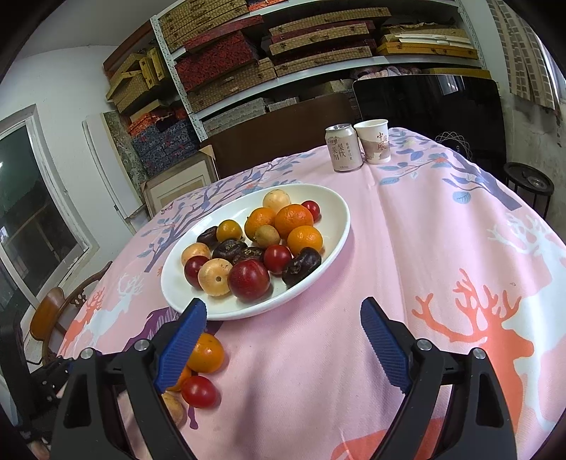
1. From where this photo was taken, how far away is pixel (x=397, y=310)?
Pixel (x=397, y=310) sits about 15.2 cm away.
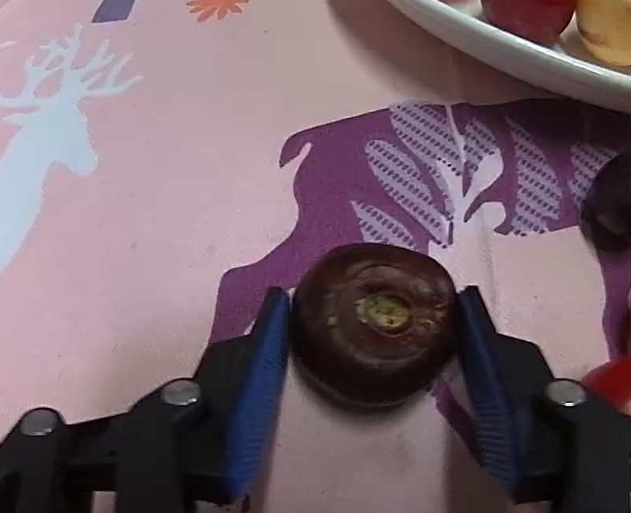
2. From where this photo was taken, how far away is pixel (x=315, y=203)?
Pixel (x=315, y=203) sits about 15.1 cm away.
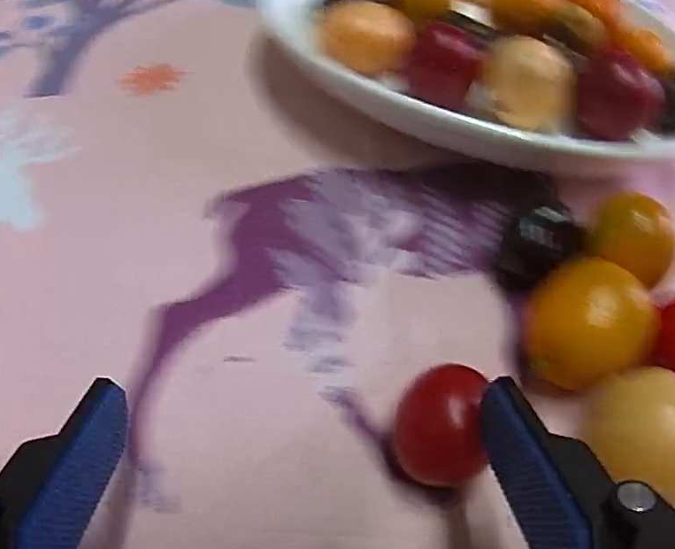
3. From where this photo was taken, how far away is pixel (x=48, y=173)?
Pixel (x=48, y=173) sits about 20.9 cm away.
